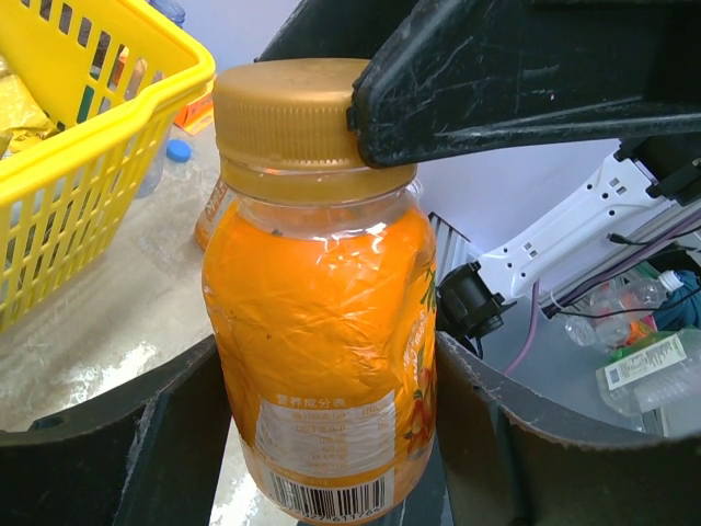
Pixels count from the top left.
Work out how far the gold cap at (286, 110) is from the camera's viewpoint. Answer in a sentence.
From where the picture was taken, the gold cap at (286, 110) is about 2.6 inches away.
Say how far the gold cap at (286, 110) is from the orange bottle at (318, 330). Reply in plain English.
Straight-line distance, the gold cap at (286, 110) to the orange bottle at (318, 330): 1.6 inches.
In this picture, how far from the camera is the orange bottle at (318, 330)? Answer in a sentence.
The camera is separated from the orange bottle at (318, 330) by 3.2 inches.
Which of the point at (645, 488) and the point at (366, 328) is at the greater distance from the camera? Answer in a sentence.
Of the pair the point at (645, 488) and the point at (366, 328), the one farther out is the point at (366, 328).
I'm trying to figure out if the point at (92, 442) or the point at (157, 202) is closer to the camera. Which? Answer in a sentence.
Comparing the point at (92, 442) and the point at (157, 202), the smaller distance from the camera belongs to the point at (92, 442).
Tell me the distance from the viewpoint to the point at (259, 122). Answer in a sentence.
The point at (259, 122) has a depth from the camera of 2.7 inches.
